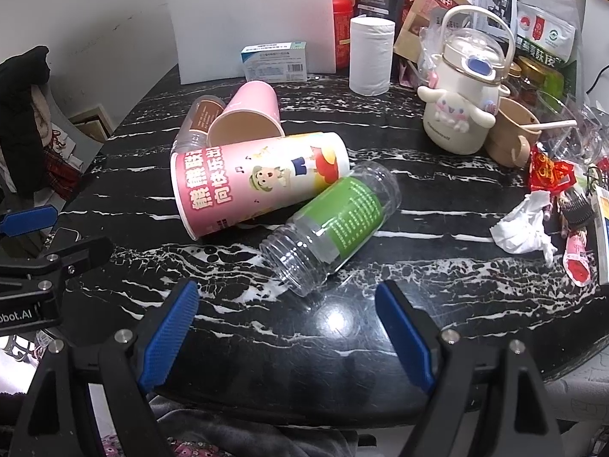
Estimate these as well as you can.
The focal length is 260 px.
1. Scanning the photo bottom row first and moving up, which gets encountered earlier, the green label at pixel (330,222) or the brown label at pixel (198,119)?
the green label
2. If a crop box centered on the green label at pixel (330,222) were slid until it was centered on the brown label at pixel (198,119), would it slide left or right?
left
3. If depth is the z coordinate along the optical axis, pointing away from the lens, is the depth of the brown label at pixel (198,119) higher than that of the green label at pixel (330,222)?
yes
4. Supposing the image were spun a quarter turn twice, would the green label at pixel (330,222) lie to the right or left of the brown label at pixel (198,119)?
left
